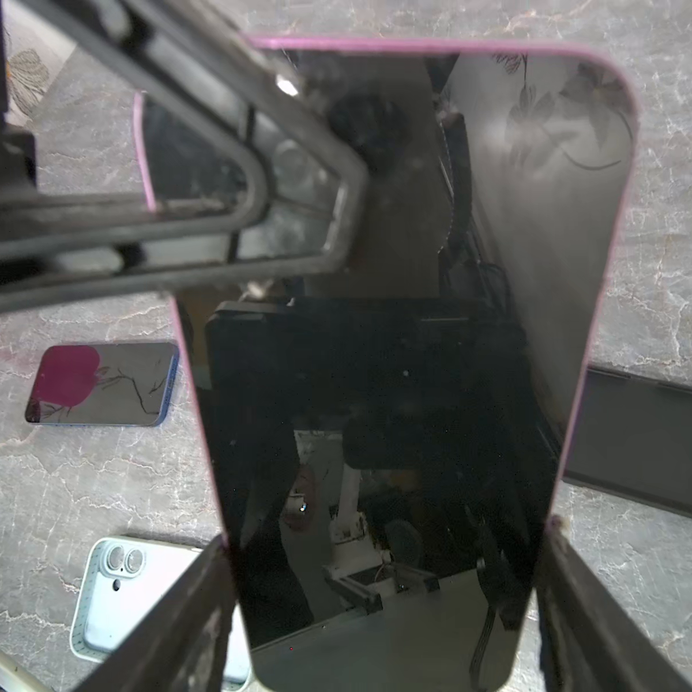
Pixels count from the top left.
**Question:** What lateral offset do the fingertips have to make up to be aligned with the blue-edged phone?
**Answer:** 25.5 centimeters left, roughly.

**Question:** The black phone case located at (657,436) - right of the hand or not?
**Answer:** yes

